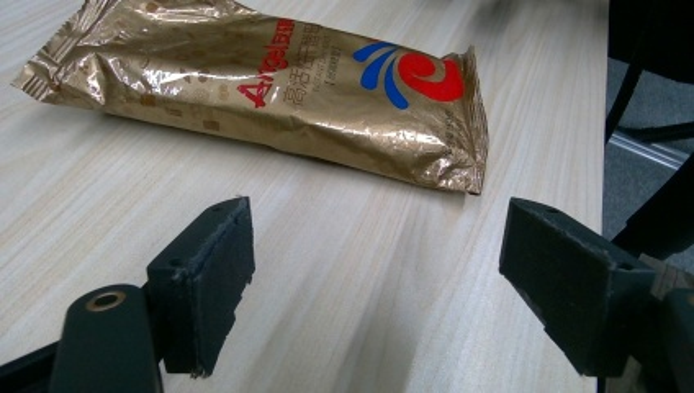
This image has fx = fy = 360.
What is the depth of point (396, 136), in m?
0.15
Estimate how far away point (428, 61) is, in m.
0.18
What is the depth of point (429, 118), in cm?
16.2
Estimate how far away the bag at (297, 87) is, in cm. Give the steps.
Real size ≈ 19.7 cm
Opposite edges: (52, 39), (487, 125)
Apparent size = √((487 - 52)² + (125 - 39)²) = 443 px
Depth = focal length · real size / apparent size = 360 · 19.7 / 443 = 16.0 cm
